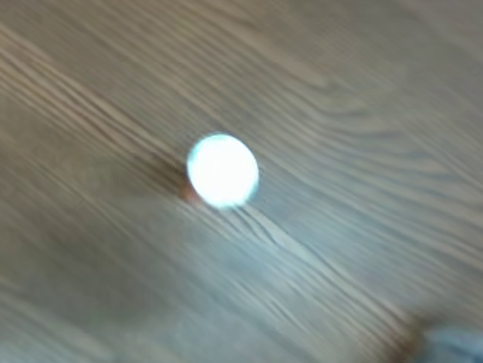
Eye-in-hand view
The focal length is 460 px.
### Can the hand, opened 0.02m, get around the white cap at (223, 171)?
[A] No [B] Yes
[A]

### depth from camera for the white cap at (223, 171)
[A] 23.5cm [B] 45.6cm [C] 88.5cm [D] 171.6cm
[A]

